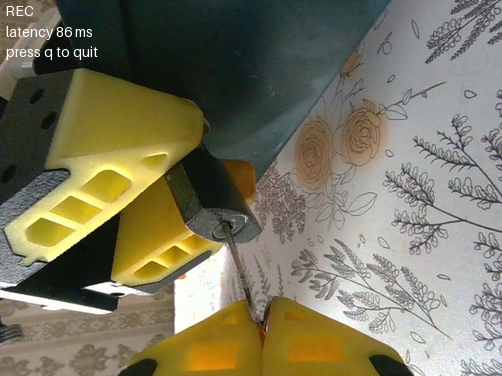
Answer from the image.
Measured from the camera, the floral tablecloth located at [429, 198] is 11.9 cm away.
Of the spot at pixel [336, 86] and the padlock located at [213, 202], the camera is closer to the padlock located at [213, 202].
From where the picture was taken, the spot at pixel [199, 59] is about 9.3 cm away.
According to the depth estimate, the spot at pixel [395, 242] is 13.4 cm from the camera.
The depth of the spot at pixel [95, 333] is 68.0 cm.
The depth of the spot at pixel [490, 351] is 9.9 cm.
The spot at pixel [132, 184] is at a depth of 9.6 cm.
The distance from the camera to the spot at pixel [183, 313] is 56.9 cm.
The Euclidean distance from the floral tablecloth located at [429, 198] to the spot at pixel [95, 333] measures 73.3 cm.
